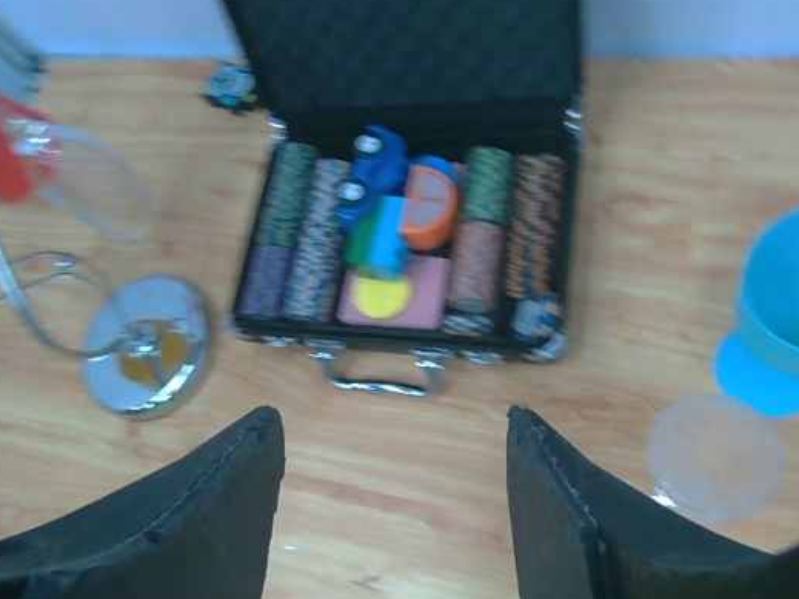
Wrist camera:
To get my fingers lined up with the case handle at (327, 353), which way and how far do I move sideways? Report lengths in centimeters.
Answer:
left by 6.8 centimeters
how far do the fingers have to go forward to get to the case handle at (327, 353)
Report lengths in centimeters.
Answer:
27.0 centimeters
